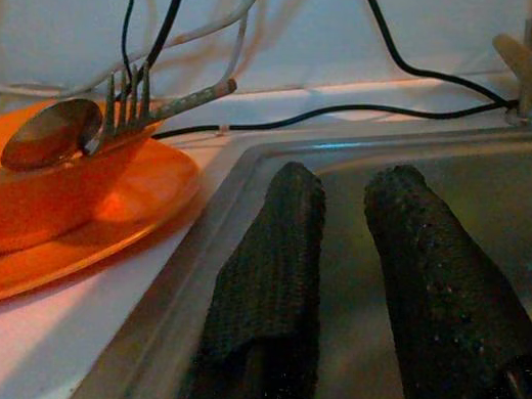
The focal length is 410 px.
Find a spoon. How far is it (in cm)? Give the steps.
Location: (49, 129)
Edge pixels: (36, 114), (65, 161)
Apparent size = √((65 - 36)² + (161 - 114)²) = 55 px
Actual size ≈ 2.6 cm
Depth = focal length × actual size / apparent size = 410 × 2.6 / 55 = 19.4 cm
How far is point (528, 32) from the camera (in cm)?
34.5
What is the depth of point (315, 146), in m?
0.356
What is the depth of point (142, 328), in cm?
17.1
